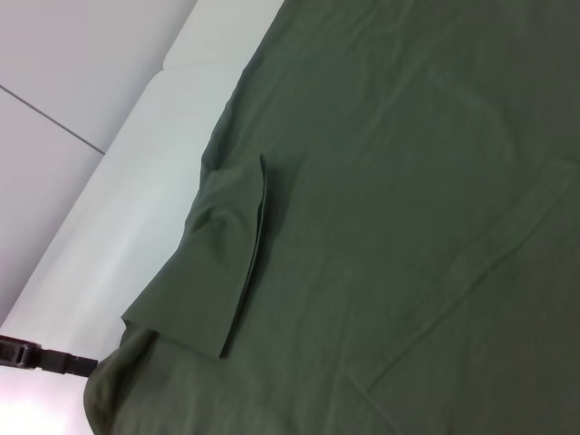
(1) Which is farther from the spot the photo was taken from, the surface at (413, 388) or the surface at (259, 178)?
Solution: The surface at (259, 178)
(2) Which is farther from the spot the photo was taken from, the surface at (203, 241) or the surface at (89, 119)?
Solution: The surface at (89, 119)
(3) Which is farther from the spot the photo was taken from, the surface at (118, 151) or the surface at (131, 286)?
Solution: The surface at (118, 151)
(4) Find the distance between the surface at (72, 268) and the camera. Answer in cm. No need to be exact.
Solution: ~74 cm
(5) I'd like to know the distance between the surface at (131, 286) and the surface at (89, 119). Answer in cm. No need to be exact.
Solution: ~38 cm
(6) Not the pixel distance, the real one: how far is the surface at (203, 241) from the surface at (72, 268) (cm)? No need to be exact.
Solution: ~30 cm
